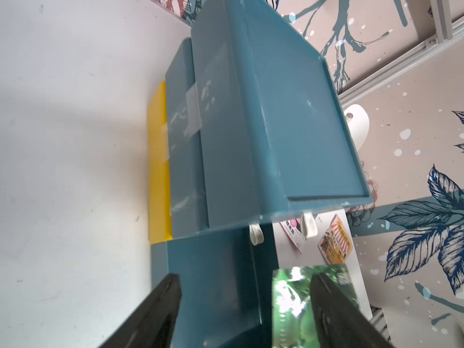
Say whether the yellow strip near column 160, row 175 is left of the gripper. Return a boolean.
true
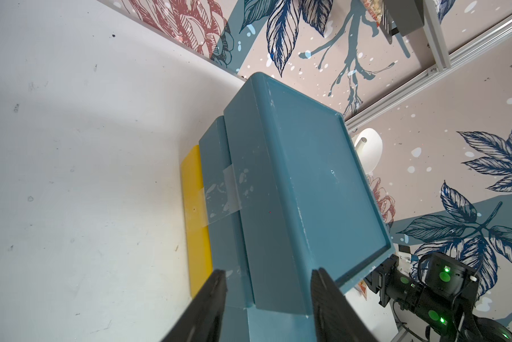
Say whether the yellow strip near column 200, row 259 is left of the gripper. Return a boolean.
true
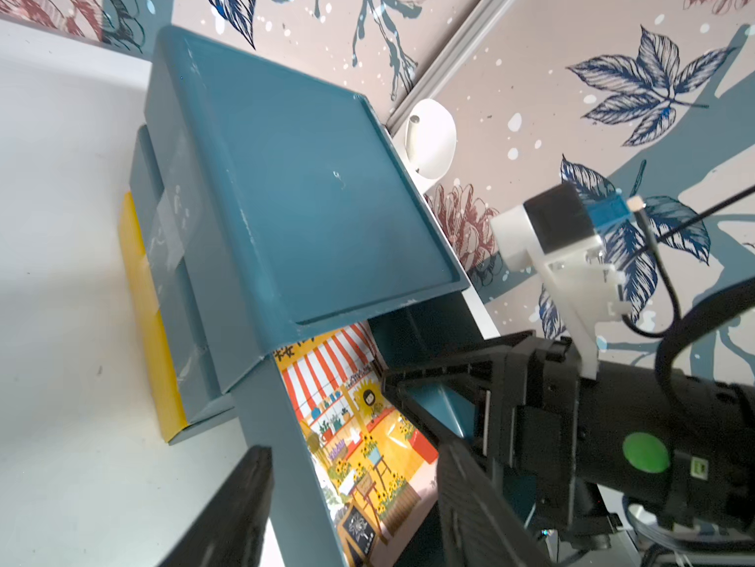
Say whether the yellow strip near column 147, row 327 is left of the gripper. Return a boolean.
true
